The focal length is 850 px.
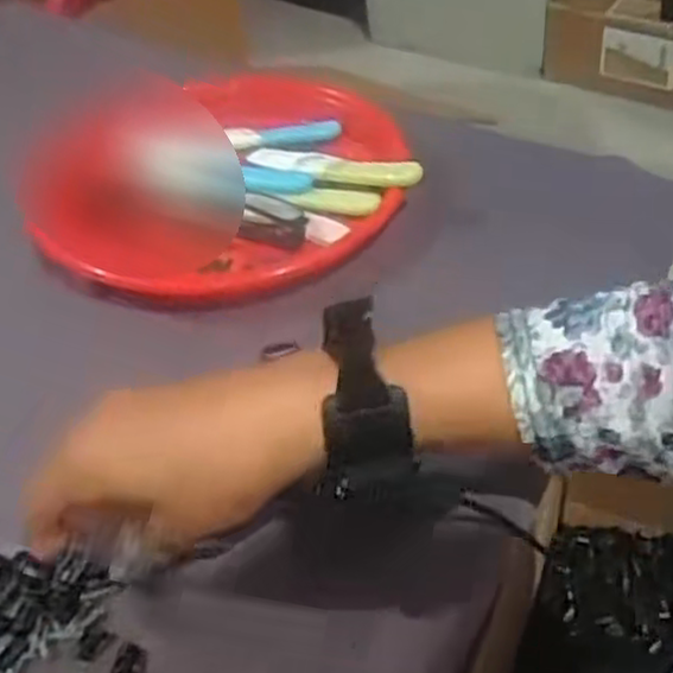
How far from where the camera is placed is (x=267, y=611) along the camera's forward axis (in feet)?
1.344

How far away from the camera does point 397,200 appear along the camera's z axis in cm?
59.3

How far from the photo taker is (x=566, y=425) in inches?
13.97

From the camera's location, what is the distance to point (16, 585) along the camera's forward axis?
16.83 inches

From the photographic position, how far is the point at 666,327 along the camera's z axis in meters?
0.343

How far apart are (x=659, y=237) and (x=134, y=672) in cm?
43.6

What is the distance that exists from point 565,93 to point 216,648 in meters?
1.620

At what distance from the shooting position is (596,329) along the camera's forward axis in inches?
13.89

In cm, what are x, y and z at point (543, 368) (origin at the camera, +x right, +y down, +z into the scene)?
(8.8, 1.3, 35.1)

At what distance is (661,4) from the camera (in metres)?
1.754

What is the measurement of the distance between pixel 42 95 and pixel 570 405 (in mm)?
739

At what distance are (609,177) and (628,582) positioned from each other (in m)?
0.465

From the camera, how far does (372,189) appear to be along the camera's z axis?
0.603 meters

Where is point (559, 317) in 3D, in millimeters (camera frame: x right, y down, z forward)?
(99, -9, 363)

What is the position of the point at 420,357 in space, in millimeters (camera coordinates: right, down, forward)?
(38, 8, 365)

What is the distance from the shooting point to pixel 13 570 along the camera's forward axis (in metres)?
0.432
